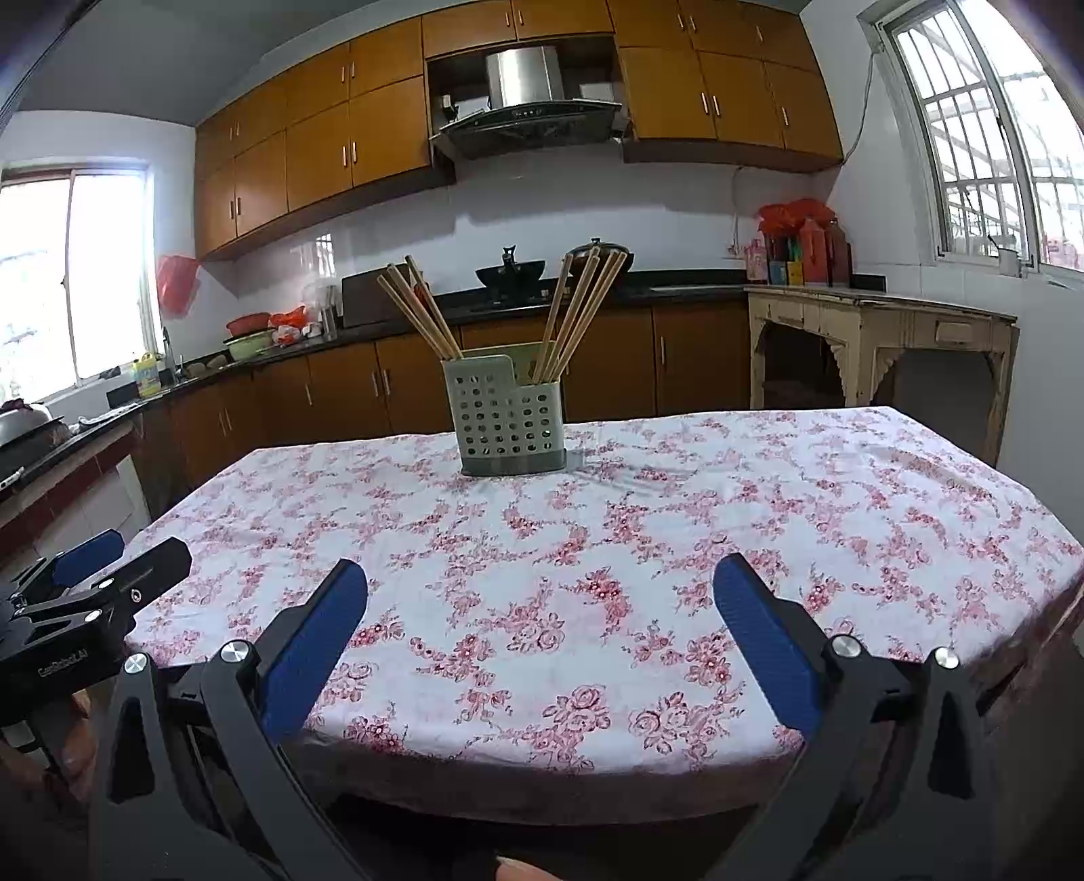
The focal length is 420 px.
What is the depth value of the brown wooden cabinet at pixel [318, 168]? The brown wooden cabinet at pixel [318, 168] sits about 1531 mm away.
